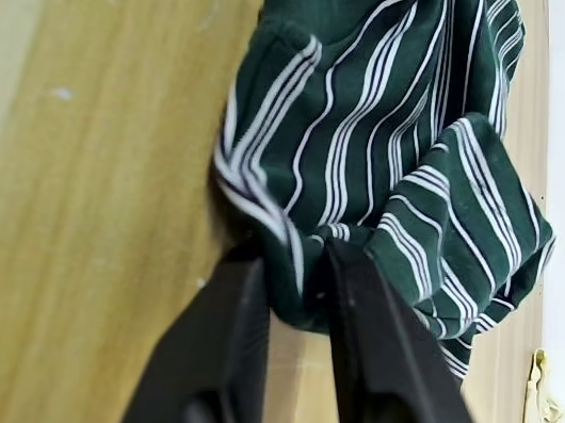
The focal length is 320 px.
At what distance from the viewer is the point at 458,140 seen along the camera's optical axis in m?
0.157

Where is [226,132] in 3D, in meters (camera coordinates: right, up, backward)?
(-0.017, 0.024, -0.097)

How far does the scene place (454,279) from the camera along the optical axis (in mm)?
158

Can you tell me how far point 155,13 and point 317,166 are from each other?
6.8 cm

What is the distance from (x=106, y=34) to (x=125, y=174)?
33 mm

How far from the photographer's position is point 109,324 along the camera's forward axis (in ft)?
0.244

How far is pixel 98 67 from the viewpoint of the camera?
7.4cm

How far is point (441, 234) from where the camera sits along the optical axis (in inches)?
5.75

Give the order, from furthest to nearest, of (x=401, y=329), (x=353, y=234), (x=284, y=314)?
1. (x=353, y=234)
2. (x=284, y=314)
3. (x=401, y=329)

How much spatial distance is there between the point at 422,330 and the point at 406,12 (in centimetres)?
12.6

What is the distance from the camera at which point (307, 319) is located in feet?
0.309

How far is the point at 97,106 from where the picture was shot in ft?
0.243

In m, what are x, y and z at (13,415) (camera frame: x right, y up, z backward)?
(-0.054, -0.041, -0.061)

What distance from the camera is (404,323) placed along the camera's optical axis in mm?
66

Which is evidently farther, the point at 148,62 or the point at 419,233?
the point at 419,233

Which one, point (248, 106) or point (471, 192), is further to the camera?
point (471, 192)

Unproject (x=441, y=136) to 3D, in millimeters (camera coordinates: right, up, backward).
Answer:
(74, 34, -156)

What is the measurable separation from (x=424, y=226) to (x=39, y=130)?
133 millimetres

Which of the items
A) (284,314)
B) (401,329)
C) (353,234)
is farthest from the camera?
(353,234)

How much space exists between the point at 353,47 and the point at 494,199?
4.10 inches

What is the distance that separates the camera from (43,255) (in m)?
0.066
